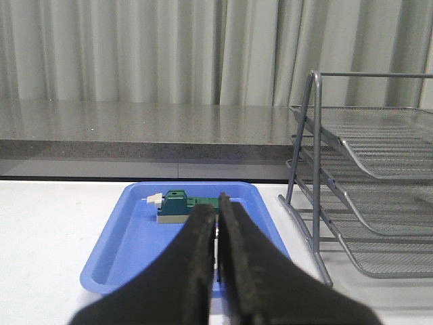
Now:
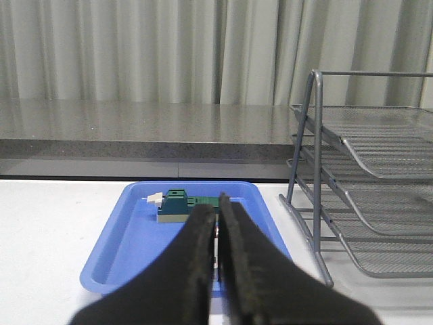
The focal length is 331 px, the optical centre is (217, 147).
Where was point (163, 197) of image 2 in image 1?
[163, 198]
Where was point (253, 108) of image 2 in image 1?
[253, 109]
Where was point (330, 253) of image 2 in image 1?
[329, 254]
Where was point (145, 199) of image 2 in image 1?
[145, 200]
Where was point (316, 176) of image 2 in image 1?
[316, 176]
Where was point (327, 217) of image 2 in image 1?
[326, 218]
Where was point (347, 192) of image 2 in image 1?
[346, 193]
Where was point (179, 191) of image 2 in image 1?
[179, 191]
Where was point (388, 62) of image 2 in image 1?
[388, 63]
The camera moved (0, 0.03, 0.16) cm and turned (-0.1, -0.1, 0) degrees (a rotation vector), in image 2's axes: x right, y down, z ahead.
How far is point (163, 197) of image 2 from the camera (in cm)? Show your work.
In image 1: (163, 198)
Lens distortion: small
Without the rotation = (163, 198) rotated by (0.1, 0.1, 0) degrees = (164, 197)
Shift in x = 164 - 163 = 1 px, too small to triangulate
Estimated depth ~ 59.4 cm
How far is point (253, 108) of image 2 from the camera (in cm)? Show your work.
In image 1: (253, 109)
Lens distortion: small
Without the rotation = (253, 109) rotated by (0.1, 0.1, 0) degrees = (254, 108)
Shift in x = 254 - 253 = 1 px, too small to triangulate
Estimated depth ~ 121.4 cm
